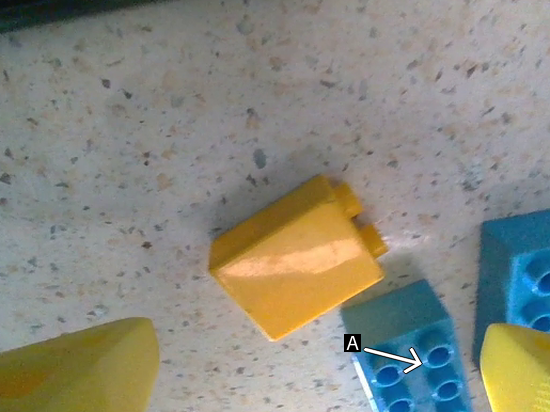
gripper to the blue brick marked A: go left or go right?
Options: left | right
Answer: right
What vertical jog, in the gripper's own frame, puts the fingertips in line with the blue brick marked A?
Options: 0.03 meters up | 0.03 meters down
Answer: 0.03 meters down
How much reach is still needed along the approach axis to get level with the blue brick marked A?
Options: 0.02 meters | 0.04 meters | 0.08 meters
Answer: 0.02 meters
